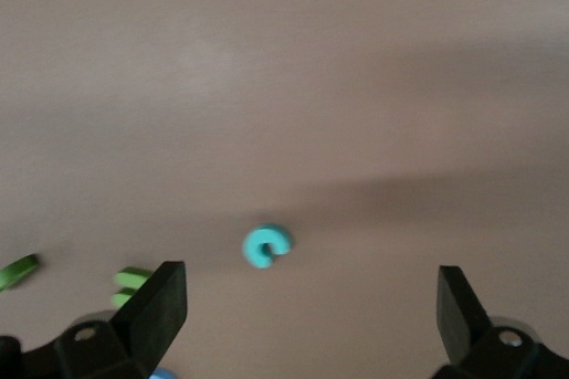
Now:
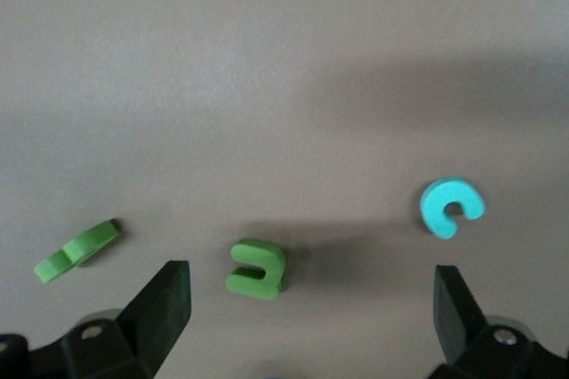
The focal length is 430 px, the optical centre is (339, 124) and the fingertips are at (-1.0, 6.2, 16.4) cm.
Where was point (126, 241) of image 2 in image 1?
[42, 270]
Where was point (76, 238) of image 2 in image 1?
[1, 270]
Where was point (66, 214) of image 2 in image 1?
out of view
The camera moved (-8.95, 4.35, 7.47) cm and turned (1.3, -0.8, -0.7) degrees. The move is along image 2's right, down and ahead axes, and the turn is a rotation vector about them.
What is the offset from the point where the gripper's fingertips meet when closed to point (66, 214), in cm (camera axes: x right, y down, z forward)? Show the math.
Match in image 1: out of view, so can't triangulate
Depth by eye ≈ 20.0 cm
Right of the camera ≈ -12.8 cm
Down from the camera ≈ 4.3 cm
Offset = (right, down, depth) - fingertips = (-12.8, 4.3, 20.0) - (-1.0, 6.2, 16.4) = (-11.8, -1.9, 3.6) cm
Between the fingers? no
